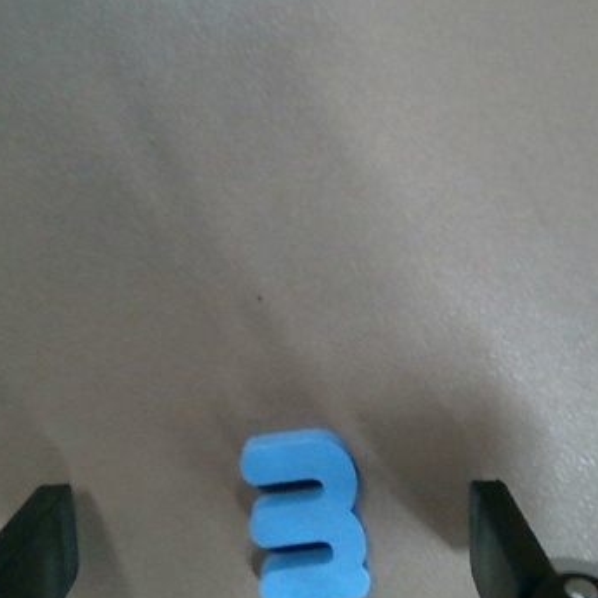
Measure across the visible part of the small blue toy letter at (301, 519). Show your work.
True size ≈ 2.3 cm
Edge pixels: (249, 527), (354, 512)
Size in pixels = √((354 - 249)² + (527 - 512)²) = 106 px
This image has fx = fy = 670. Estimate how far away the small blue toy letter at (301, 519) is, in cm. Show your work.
Distance from the camera = focal length × true size / size in pixels = 670 × 2.3 / 106 = 14.5 cm
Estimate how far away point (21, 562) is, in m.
0.122
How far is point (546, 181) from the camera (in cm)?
14.5
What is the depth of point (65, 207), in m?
0.147
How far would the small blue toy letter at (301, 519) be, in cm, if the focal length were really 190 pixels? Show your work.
Distance from the camera = focal length × true size / size in pixels = 190 × 2.3 / 106 = 4.1 cm
